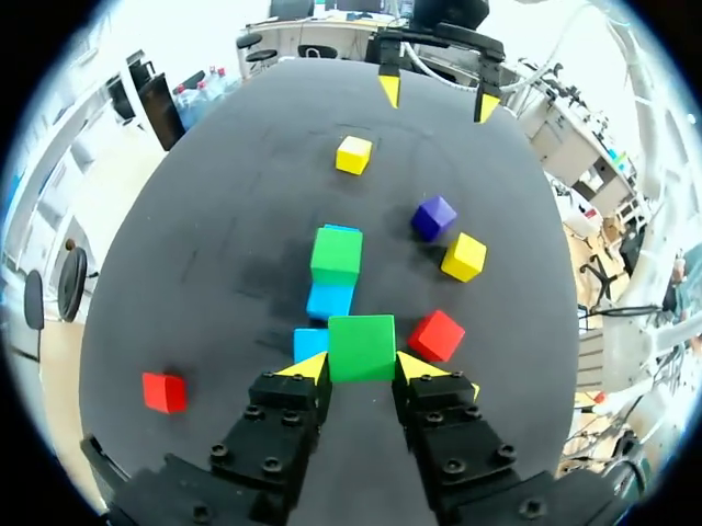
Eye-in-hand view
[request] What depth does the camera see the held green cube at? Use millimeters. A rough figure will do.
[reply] 99 mm
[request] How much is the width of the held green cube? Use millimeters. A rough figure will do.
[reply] 30 mm
